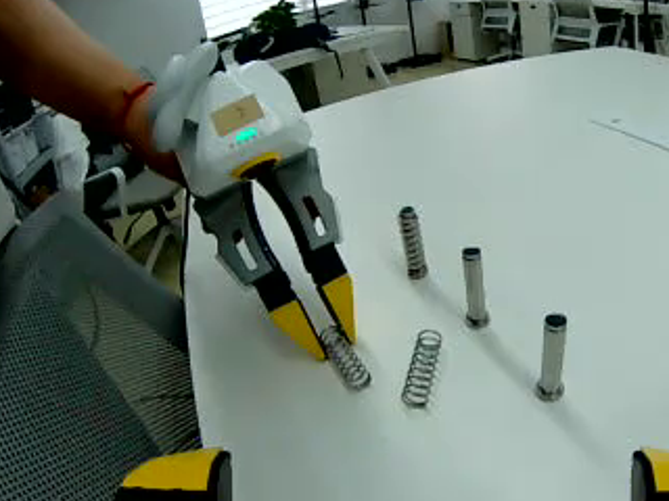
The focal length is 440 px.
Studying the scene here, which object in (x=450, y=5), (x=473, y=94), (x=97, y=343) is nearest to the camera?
(x=97, y=343)

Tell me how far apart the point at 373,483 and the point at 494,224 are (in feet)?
0.87

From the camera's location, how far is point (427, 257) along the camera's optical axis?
37.1cm

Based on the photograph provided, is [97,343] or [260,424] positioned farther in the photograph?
[97,343]

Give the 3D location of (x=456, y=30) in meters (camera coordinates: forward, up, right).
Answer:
(4.429, 2.528, 1.282)

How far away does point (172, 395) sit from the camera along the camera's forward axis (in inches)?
13.00

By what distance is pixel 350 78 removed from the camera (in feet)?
9.81

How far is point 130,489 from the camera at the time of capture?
0.09 m

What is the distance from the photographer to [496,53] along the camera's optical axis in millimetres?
4290

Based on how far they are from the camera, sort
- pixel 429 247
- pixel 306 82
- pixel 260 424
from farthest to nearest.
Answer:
pixel 306 82 → pixel 429 247 → pixel 260 424

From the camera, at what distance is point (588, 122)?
1.817 feet

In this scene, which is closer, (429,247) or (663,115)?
(429,247)

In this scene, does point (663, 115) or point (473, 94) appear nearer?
point (663, 115)

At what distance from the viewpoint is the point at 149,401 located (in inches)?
12.15

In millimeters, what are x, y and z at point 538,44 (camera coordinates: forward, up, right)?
(3387, 1911, 1767)

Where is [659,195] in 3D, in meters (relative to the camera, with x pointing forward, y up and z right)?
(0.355, 0.059, 0.325)

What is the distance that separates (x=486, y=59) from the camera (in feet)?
14.14

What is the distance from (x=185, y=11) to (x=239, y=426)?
4.76 m

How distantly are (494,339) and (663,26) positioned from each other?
461.9cm

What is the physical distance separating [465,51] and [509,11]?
812mm

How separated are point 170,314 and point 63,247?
4.83 inches

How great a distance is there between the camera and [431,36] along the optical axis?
15.560 feet

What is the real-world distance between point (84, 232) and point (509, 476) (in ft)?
1.23
